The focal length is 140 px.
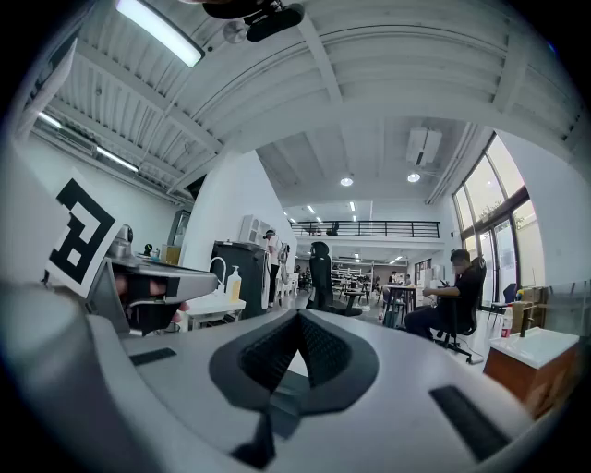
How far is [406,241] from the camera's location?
496.0 centimetres

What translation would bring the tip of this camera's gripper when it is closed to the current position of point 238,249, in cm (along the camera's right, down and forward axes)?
(-65.1, 6.1, 138.6)

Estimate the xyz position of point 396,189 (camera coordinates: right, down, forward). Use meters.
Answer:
(4.436, -2.233, 5.273)

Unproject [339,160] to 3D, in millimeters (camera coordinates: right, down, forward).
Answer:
(1789, -3389, 5343)

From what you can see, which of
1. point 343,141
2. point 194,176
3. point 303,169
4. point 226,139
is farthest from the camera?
point 303,169

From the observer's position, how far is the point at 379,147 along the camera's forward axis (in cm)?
427.7

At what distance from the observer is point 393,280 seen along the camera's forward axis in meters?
5.40

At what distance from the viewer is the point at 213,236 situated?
1.53m

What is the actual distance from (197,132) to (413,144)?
5.66m

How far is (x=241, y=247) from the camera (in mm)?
1474

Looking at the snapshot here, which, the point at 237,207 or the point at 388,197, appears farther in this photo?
the point at 388,197

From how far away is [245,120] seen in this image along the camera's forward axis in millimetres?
1471

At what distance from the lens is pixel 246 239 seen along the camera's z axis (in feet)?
9.36

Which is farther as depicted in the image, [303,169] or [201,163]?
[303,169]

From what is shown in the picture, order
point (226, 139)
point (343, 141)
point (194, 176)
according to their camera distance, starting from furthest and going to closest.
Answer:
point (343, 141) → point (194, 176) → point (226, 139)

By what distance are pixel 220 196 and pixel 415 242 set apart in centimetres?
675.9

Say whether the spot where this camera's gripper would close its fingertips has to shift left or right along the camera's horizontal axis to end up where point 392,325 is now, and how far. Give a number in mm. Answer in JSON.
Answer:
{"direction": "right", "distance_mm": 1565}

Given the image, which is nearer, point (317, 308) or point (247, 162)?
point (317, 308)

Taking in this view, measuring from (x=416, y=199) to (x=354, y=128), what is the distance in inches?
156.22

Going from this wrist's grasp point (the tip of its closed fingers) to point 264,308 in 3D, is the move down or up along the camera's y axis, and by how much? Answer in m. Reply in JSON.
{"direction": "down", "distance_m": 0.842}

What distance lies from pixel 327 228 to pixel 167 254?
6.28 metres

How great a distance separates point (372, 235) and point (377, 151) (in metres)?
3.48

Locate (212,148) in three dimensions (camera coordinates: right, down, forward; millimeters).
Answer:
(-1313, -1422, 1743)

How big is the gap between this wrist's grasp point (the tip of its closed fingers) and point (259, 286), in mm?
1656

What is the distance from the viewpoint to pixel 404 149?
12.678 feet

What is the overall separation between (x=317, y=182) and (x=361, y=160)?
8.024 ft

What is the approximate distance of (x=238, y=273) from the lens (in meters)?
1.42
